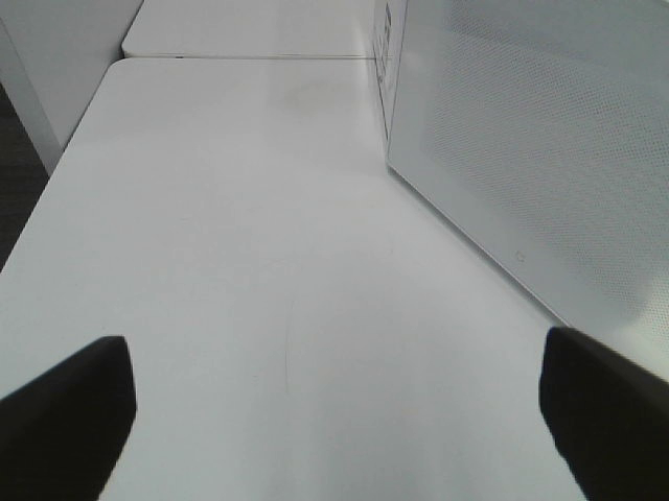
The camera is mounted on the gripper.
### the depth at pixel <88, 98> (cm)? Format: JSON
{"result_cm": 65.6}

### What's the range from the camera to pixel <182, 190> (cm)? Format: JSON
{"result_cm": 54.2}

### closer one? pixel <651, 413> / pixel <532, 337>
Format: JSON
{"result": "pixel <651, 413>"}

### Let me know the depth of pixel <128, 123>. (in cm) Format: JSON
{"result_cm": 62.2}

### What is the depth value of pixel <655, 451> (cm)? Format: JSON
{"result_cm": 8.3}

